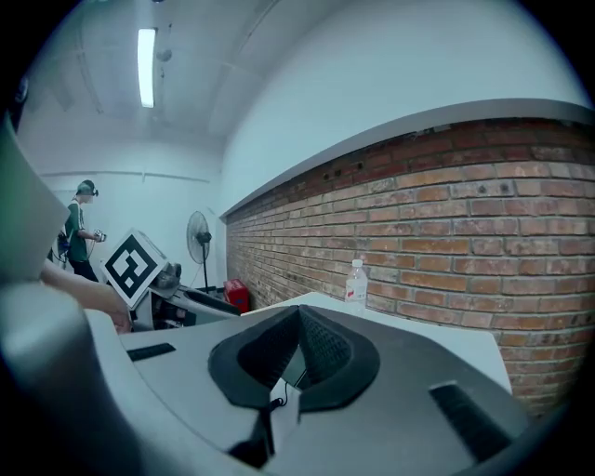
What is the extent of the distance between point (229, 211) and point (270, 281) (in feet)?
4.25

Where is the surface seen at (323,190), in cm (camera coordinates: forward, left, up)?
(72.7, -13.6, 25.4)

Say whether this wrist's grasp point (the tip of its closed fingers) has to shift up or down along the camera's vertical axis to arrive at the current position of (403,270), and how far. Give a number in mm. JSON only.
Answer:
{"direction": "down", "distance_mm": 65}

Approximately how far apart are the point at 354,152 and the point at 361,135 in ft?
0.52

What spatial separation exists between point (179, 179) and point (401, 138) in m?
3.08

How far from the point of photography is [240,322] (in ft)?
0.26

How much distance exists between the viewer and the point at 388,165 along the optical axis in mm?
470

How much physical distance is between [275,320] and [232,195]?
1.79 meters

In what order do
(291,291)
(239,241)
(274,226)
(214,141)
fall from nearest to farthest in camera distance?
(291,291)
(274,226)
(239,241)
(214,141)

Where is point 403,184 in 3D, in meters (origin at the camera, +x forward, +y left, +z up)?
(0.432, -0.389, 0.196)

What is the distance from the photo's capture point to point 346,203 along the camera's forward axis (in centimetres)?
62.4

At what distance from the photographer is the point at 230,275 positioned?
2.28 m

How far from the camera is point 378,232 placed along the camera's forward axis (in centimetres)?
50.9

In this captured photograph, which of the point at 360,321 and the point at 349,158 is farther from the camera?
the point at 349,158

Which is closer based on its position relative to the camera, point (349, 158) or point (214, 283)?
point (349, 158)

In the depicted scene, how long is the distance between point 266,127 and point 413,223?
1.23 m

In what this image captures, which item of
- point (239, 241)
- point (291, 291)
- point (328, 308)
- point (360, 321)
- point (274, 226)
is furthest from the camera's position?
point (239, 241)

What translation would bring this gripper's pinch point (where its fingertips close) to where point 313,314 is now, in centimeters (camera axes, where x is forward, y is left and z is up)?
(-1.4, -1.8, -0.2)

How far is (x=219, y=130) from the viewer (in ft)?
7.14

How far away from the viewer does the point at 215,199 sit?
240.2 centimetres

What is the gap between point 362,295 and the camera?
40.7 cm

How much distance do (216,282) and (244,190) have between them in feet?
6.64

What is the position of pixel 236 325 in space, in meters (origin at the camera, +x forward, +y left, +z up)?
(0.075, 0.038, -0.055)

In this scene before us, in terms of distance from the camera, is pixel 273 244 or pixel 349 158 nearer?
pixel 349 158

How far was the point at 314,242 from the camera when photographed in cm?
77.4

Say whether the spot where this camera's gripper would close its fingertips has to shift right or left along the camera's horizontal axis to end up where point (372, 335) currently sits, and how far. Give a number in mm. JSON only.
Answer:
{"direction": "right", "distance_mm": 48}

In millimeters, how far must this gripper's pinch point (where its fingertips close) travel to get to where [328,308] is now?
538
